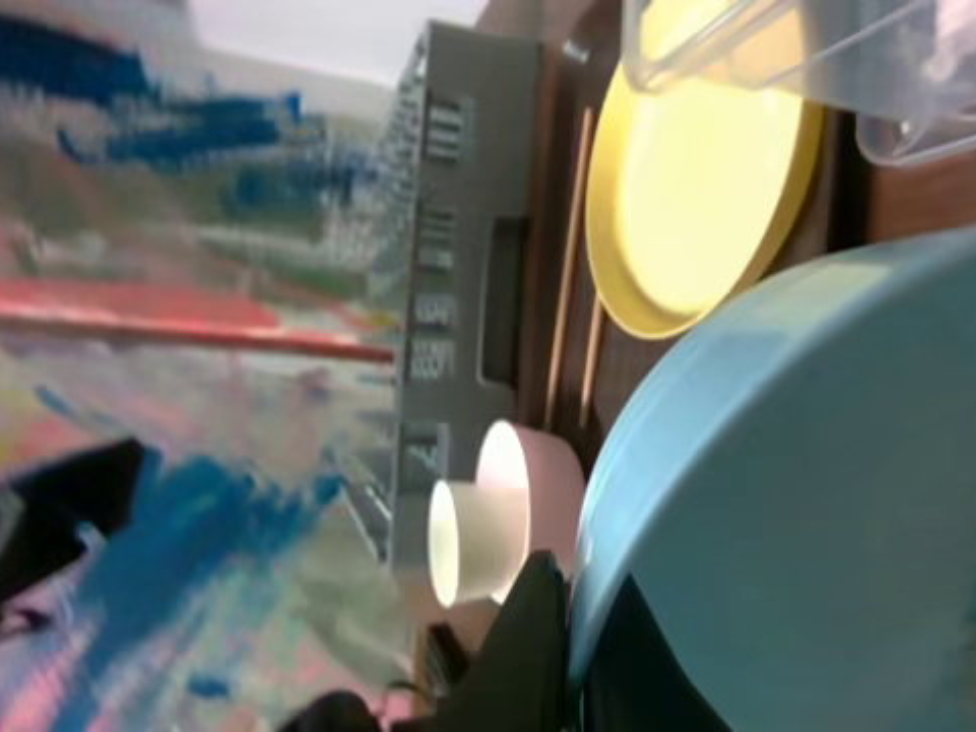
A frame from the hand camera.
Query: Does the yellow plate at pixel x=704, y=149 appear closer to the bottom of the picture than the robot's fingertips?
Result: No.
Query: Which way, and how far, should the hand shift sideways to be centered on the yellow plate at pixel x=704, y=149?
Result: It comes to 6.9 cm right.
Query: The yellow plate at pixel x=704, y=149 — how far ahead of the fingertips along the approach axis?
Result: It's 26.8 cm.
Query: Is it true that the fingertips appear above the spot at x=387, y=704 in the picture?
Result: Yes.
